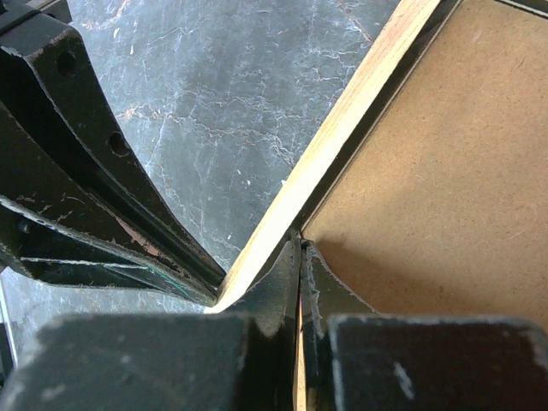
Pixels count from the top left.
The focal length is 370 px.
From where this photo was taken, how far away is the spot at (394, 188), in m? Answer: Roughly 0.131 m.
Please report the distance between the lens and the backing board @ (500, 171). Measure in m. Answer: Its depth is about 0.108 m.
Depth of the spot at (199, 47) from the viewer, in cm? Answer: It's roughly 25.2 cm from the lens.
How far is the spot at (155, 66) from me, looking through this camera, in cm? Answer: That's 29.2 cm.
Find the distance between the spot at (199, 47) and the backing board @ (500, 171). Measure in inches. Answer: Looks like 8.2 in.
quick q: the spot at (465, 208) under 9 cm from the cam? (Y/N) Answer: N.
